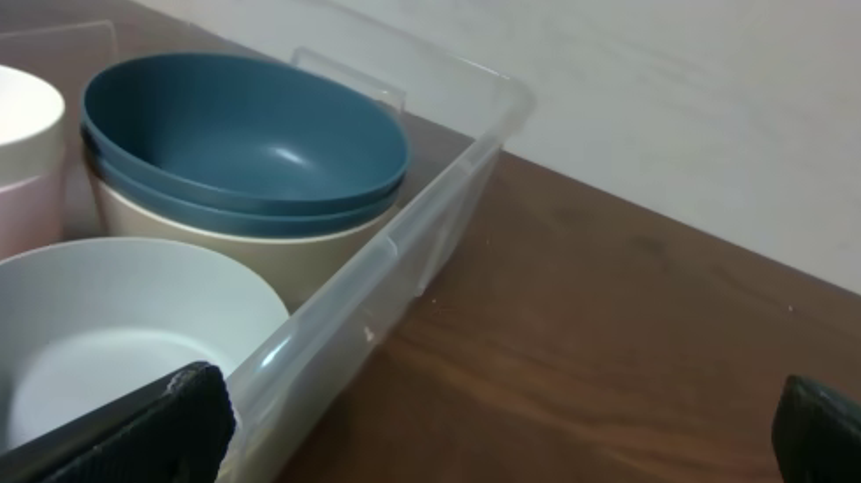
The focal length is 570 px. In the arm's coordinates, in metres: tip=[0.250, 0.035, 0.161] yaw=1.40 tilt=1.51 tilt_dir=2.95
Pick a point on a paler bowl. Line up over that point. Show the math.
Paler bowl: pixel (225, 243)
Going straight down, the gripper lands: below the picture
Gap right in the picture ≈ -0.103 m
Gap up in the picture ≈ 0.155 m
Picture right, in the arm's axes = (cos(yaw), sin(yaw)) = (cos(1.40), sin(1.40)) = (0.170, 0.985)
Picture up, in the arm's axes = (-sin(yaw), cos(yaw)) = (-0.985, 0.170)
Move = gap right × picture right + gap up × picture up = -0.103 × (0.170, 0.985) + 0.155 × (-0.985, 0.170) = (-0.170, -0.075) m
New position = tip + move = (0.250, 0.035) + (-0.170, -0.075) = (0.080, -0.040) m
Distance to move = √((-0.170)² + (-0.075)²) = 0.186 m
Lined up already (within 0.02 m)? 0.186 ≥ 0.02, so no
